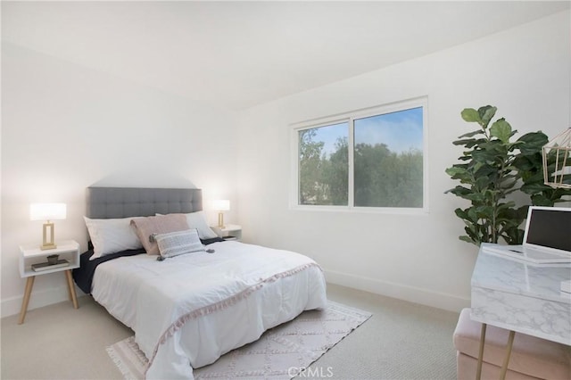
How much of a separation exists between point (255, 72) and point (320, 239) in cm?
229

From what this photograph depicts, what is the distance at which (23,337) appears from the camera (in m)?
2.25

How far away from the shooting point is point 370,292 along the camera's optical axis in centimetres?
330

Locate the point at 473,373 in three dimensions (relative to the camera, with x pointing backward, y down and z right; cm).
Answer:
(-150, 99, 102)

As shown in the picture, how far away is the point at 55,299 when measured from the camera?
293cm

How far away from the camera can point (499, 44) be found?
100 inches

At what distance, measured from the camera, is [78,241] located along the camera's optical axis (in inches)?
123

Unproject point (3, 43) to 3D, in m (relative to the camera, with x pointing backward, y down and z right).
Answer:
(-2.67, -1.41, -2.71)

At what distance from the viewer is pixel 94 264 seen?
2.70 metres

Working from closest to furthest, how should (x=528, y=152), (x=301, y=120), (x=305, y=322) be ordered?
(x=528, y=152), (x=305, y=322), (x=301, y=120)

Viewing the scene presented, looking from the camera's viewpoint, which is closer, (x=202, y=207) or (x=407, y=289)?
(x=407, y=289)

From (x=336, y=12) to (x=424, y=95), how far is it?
137 centimetres

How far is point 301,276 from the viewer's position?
8.32ft

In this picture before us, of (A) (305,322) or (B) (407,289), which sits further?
(B) (407,289)

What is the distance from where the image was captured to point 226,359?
196 centimetres

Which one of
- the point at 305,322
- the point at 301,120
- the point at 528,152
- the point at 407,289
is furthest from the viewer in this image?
the point at 301,120

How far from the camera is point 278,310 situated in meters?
2.30

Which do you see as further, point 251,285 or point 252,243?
point 252,243

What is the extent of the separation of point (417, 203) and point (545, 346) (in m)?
1.84

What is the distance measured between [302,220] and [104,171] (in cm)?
258

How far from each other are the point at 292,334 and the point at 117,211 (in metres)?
2.47

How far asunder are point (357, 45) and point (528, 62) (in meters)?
1.48

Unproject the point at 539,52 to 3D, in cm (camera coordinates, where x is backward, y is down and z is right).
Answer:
(-238, -118, 217)
